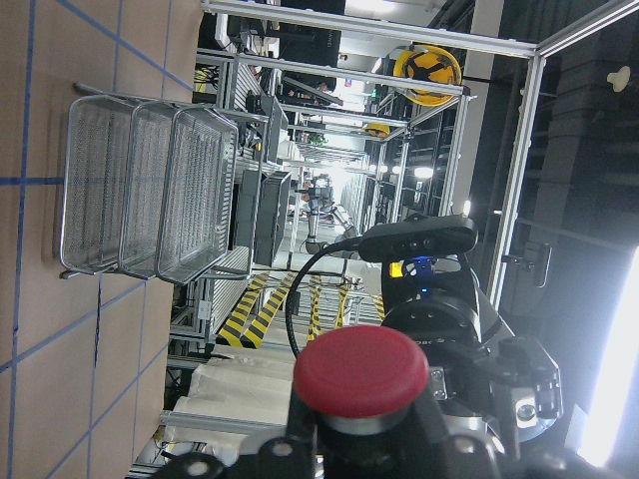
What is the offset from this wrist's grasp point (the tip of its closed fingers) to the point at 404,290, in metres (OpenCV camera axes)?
(0.051, -0.020, 0.193)

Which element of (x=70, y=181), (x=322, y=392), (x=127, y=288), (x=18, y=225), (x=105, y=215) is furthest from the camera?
(x=127, y=288)

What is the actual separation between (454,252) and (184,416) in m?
1.289

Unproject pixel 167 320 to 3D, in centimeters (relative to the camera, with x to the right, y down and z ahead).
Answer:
(-43.6, 22.3, 130.3)

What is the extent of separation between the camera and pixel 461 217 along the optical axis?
326mm

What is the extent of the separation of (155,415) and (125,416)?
271 millimetres

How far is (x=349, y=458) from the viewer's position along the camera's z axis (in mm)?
128

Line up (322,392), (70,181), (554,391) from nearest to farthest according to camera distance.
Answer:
(322,392), (554,391), (70,181)

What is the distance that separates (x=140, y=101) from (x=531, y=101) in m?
0.967

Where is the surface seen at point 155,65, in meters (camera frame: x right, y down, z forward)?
(-0.349, -0.368, 0.966)

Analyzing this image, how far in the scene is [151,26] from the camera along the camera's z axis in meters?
0.915

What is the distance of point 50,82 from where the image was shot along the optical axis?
0.609m

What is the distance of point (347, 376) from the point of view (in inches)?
5.08

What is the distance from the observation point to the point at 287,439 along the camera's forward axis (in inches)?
4.53

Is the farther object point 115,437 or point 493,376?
point 115,437

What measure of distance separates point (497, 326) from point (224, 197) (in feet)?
2.438

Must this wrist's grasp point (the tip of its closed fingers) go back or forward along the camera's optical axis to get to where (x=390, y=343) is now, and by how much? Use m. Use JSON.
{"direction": "back", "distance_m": 0.019}

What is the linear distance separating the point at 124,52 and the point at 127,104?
6.57 inches

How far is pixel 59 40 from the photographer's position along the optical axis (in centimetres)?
61.6

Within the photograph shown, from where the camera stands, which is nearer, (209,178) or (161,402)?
(209,178)

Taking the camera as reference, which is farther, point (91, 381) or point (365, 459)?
point (91, 381)

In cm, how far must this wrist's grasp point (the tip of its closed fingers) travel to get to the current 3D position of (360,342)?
3.1

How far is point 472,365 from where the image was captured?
258 mm

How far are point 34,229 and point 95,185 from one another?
0.148 metres

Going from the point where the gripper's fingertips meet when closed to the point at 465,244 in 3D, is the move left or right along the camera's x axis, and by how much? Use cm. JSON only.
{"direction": "right", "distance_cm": 8.8}

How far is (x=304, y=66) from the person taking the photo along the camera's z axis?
5.993 ft

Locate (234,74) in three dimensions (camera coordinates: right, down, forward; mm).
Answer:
(-357, -679, 1878)
